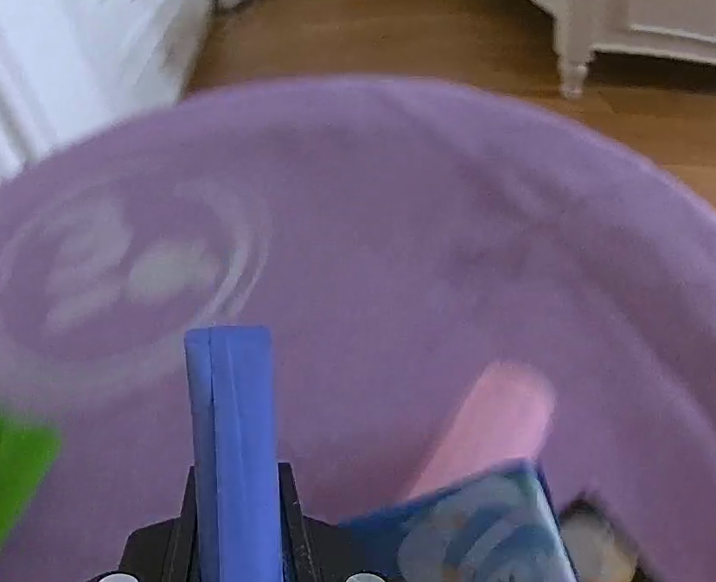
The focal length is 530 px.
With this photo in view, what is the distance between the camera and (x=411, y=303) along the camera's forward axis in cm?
21.4

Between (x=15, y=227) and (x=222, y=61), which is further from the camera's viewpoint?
(x=222, y=61)

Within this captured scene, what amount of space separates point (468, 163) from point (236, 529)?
0.757ft

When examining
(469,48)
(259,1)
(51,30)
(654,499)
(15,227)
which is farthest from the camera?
(259,1)

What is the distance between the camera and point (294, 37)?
1.881 metres

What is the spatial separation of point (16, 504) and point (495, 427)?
0.164m

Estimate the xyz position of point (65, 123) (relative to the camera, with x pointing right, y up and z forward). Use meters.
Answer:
(-0.466, 0.296, 0.765)

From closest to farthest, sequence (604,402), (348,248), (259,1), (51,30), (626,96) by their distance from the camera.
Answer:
(604,402) < (348,248) < (51,30) < (626,96) < (259,1)

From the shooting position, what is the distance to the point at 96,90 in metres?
0.900

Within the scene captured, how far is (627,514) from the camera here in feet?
0.492

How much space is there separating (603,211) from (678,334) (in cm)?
7.1

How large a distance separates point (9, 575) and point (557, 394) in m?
0.210

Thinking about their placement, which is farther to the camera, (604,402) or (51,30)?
(51,30)

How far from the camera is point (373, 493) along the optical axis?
16.3cm

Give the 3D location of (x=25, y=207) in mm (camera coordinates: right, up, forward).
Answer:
(-203, 58, 285)

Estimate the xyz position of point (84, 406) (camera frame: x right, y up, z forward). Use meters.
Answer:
(-0.109, -0.046, 0.190)

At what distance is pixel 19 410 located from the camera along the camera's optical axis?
19.0cm

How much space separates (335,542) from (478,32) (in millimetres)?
2003

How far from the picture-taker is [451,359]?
19.5 centimetres

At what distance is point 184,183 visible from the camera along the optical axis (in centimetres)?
27.8

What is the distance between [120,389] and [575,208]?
0.715ft

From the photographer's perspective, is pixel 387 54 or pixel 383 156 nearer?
pixel 383 156

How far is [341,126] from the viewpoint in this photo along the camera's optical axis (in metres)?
0.295
